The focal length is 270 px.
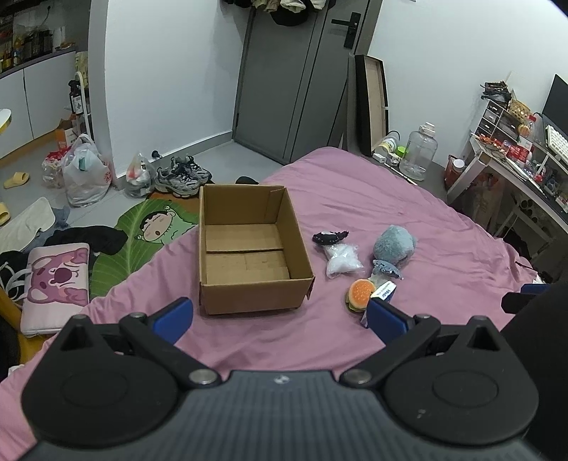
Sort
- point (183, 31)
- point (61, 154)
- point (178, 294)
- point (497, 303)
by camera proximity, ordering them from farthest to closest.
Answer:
point (61, 154) → point (183, 31) → point (497, 303) → point (178, 294)

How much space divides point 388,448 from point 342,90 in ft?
4.772

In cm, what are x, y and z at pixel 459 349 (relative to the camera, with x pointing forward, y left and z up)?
(6.3, -5.5, -3.4)

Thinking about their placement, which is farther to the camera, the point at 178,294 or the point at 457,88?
the point at 457,88

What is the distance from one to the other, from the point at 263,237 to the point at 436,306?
1.211ft

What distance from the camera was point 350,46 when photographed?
1038mm

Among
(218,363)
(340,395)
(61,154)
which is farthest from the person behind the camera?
(61,154)

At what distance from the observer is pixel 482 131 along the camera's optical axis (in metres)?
0.788

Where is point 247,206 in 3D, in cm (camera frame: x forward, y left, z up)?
(48.8, 6.2, 5.8)

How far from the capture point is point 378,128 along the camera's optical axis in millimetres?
1042

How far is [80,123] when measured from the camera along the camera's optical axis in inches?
42.66

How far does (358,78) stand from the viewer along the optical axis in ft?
2.674

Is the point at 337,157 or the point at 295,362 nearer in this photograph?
the point at 295,362

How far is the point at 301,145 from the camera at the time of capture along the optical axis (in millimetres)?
1527

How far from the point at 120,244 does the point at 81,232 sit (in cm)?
19.9

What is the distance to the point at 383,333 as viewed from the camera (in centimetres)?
11.1

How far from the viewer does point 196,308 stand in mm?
383

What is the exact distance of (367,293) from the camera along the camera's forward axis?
1.377 ft

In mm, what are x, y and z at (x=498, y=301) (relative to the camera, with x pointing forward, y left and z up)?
(484, -544, -160)

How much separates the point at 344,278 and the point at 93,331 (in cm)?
44.5

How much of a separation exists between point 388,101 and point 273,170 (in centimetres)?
79.6

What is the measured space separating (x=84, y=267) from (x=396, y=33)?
1.656 m

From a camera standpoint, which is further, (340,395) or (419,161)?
(419,161)
